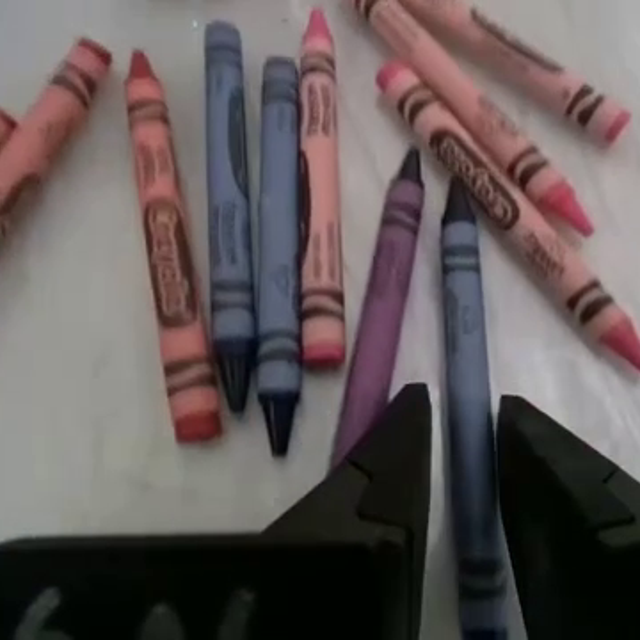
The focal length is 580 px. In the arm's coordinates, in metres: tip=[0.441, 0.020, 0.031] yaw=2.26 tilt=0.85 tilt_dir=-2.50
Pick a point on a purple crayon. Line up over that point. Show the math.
Purple crayon: at (379, 304)
Going straight down, the gripper lands at: (460, 420)
Error right in the image ~ -0.016 m
Error up in the image ~ 0.022 m
Image right, in the arm's axes = (cos(yaw), sin(yaw)) = (cos(2.26), sin(2.26)) = (-0.636, 0.772)
Image up, in the arm's axes = (-sin(yaw), cos(yaw)) = (-0.772, -0.636)
Move = error right * image right + error up * image up = -0.016 * (-0.636, 0.772) + 0.022 * (-0.772, -0.636) = (-0.007, -0.026) m
Target = tip + move = (0.441, 0.020) + (-0.007, -0.026) = (0.434, -0.006) m
Length of the move = sqrt((-0.007)**2 + (-0.026)**2) = 0.027 m
Already lined up (within 0.02 m)? 0.027 >= 0.02, so no
